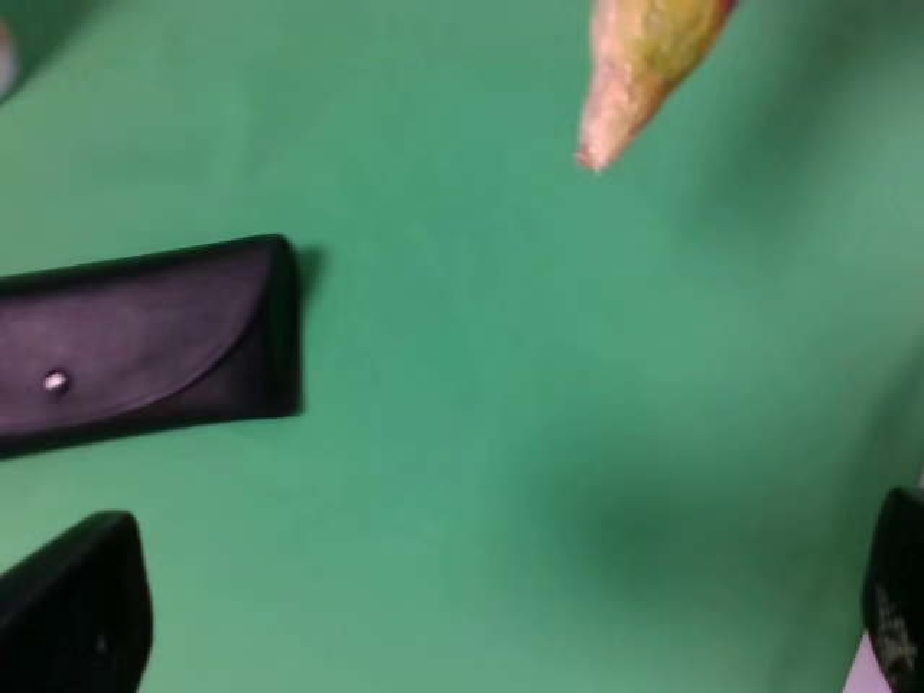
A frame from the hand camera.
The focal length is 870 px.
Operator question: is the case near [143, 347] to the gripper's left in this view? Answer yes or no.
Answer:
yes
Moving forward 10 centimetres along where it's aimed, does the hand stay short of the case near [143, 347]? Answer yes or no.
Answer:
yes
